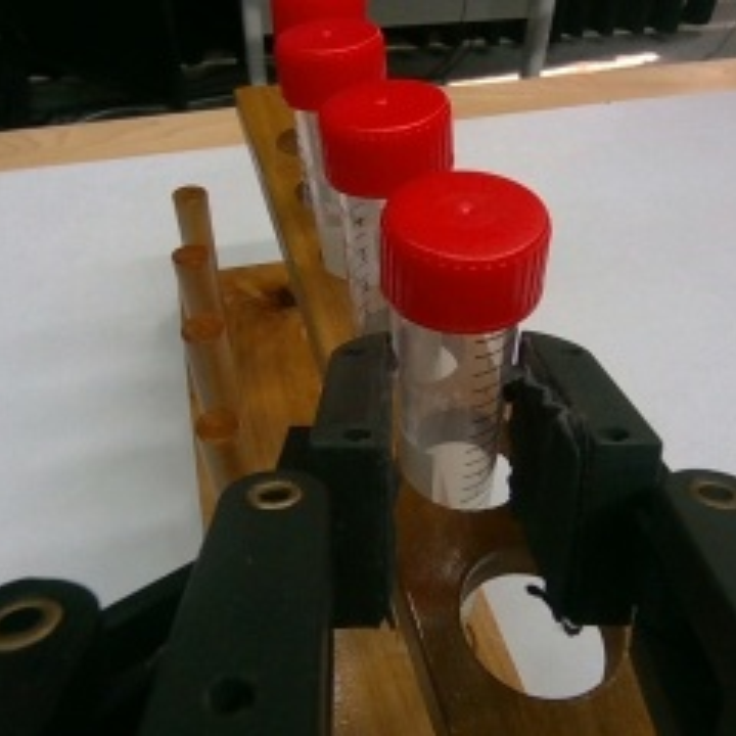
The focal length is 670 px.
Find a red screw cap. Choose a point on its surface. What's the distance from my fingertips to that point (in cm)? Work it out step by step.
Where the fingertips would meet: at (449, 413), depth ≈ 11.4 cm
Red screw cap: at (332, 56), depth ≈ 11.9 cm
Ahead = object depth - fingertip depth = 11.9 - 11.4 = 0.5 cm
Right of the fingertips ≈ -2.0 cm
Down from the fingertips ≈ -6.4 cm
Straight-line distance = sqrt(ahead^2 + right^2 + down^2) = sqrt(0.5^2 + (-2.0)^2 + (-6.4)^2) = 6.7 cm
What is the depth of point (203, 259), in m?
0.174
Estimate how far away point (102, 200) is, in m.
0.325
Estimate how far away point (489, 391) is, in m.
0.085
